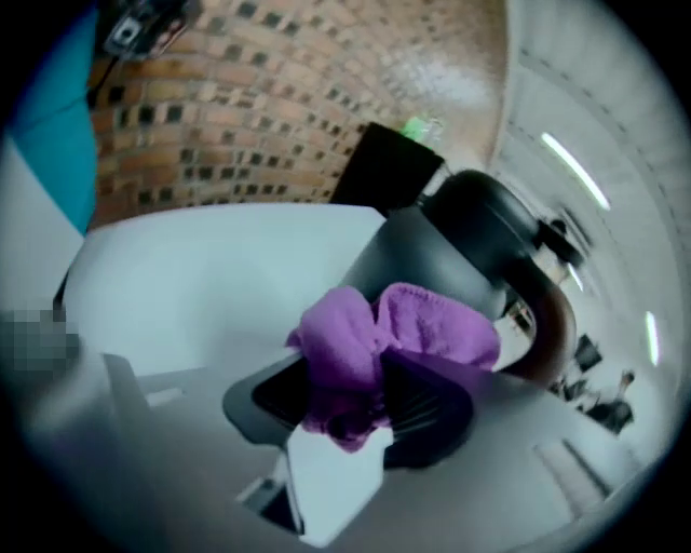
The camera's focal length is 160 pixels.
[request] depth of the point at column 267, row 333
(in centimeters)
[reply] 16.4 cm
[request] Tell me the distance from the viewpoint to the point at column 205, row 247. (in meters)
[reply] 0.186 m
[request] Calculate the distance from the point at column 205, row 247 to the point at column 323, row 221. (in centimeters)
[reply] 25.2 cm
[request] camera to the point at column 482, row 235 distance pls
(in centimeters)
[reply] 8.4 cm
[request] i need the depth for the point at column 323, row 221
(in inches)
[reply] 14.8 in
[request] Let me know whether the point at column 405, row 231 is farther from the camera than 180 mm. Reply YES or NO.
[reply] NO
